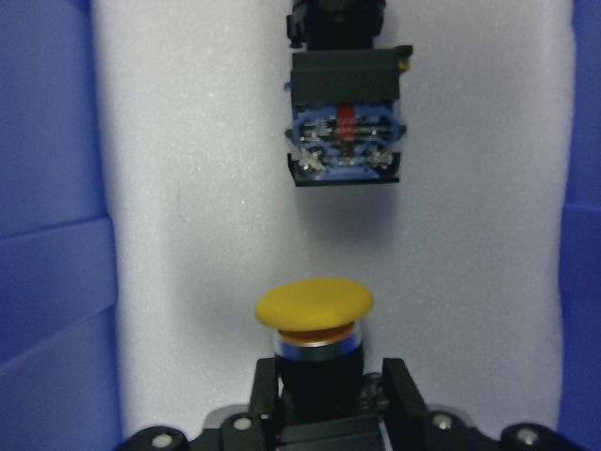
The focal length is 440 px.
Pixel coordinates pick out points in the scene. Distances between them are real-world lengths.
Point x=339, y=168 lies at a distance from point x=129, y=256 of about 0.09 meters.
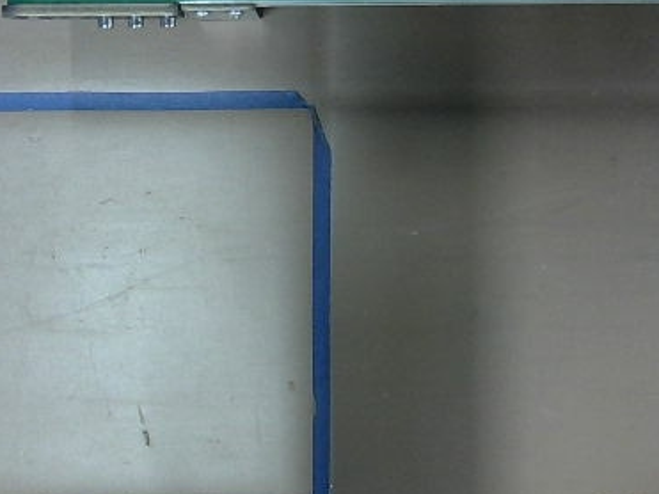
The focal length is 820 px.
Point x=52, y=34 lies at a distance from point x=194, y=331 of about 0.18 meters.
